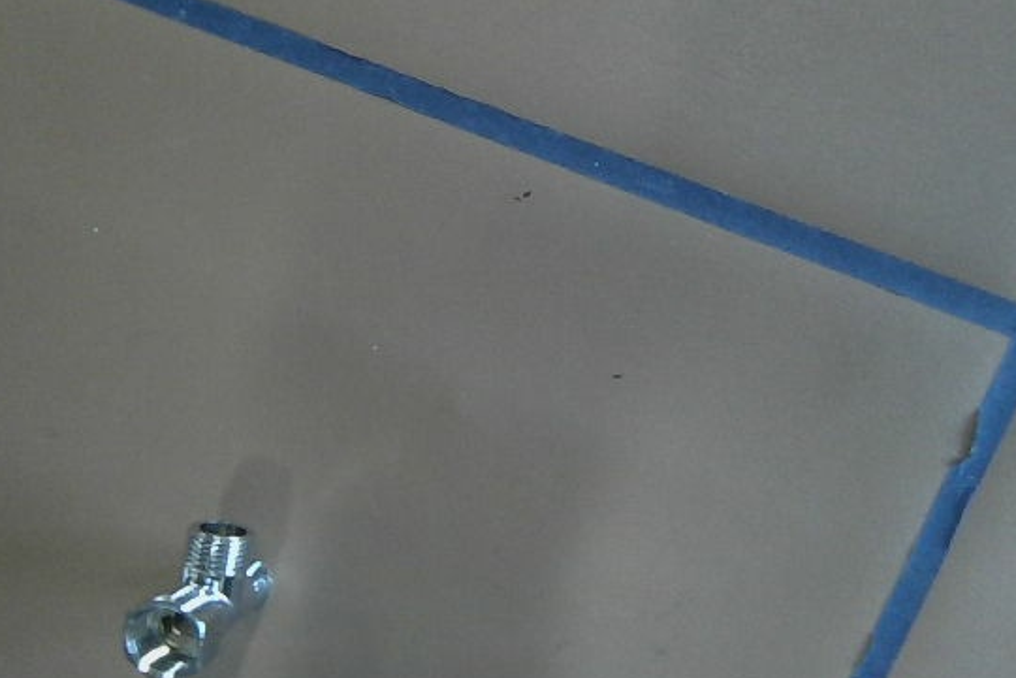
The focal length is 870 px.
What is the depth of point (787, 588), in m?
0.28
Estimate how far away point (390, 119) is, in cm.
28.3
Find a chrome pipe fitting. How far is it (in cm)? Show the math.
Pixel: (174, 633)
Edges: (144, 673), (250, 539)
Size in the image = √((250 − 144)² + (673 − 539)²) = 171 px
Actual size ≈ 4.8 cm
Depth = focal length × actual size / size in the image = 870 × 4.8 / 171 = 24.4 cm
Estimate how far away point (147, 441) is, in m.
0.30
